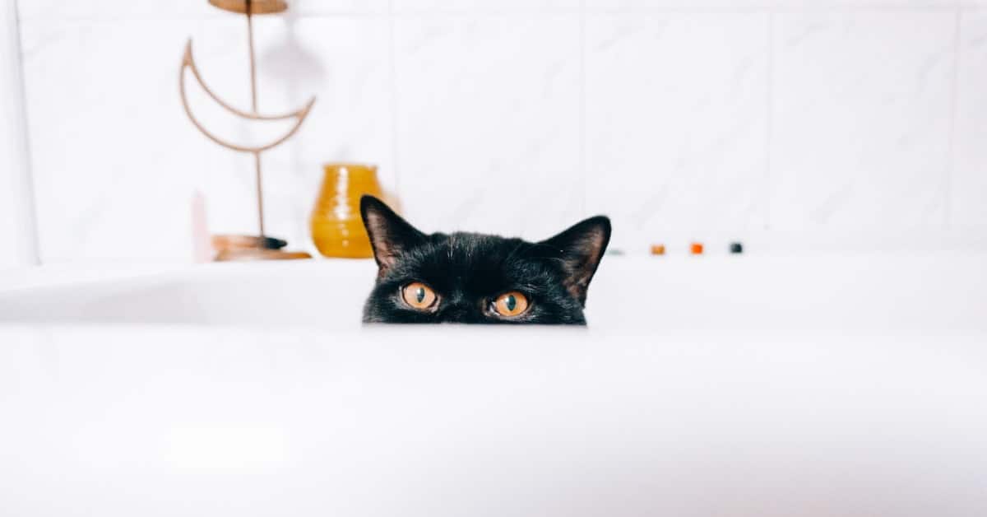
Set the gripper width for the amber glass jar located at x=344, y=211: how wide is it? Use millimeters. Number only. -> 62
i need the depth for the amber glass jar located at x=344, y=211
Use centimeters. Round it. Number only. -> 55
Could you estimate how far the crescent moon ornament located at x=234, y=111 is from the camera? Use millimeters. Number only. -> 549
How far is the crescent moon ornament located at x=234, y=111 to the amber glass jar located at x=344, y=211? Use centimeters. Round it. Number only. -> 13
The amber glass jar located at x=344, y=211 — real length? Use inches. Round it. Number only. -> 3
